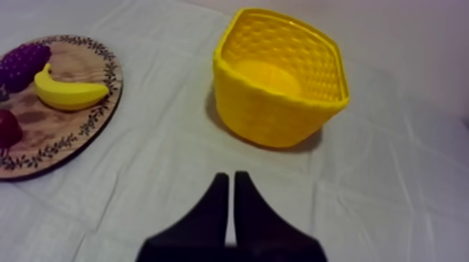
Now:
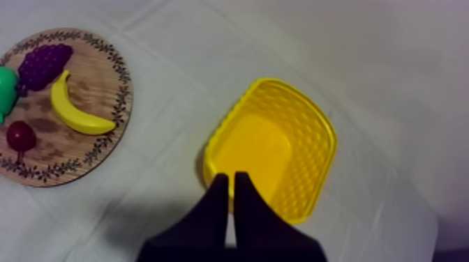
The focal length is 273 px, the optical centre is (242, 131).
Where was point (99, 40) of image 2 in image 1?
[76, 38]
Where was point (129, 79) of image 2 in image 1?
[114, 56]
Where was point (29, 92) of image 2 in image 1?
[11, 95]
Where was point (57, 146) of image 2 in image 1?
[47, 132]
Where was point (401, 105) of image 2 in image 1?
[377, 19]
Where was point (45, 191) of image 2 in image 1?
[37, 181]
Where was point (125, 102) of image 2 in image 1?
[114, 74]
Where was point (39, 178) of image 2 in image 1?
[29, 165]
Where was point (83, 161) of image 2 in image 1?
[79, 134]
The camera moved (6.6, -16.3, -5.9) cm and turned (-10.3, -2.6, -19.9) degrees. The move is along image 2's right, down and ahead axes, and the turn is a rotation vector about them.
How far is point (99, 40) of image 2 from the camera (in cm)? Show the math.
Same point in image 1: (76, 38)
Lens distortion: too large to triangulate
Estimated depth ≈ 43.5 cm
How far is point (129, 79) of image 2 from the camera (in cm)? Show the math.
Same point in image 1: (114, 56)
Lens distortion: too large to triangulate
Estimated depth ≈ 43.2 cm
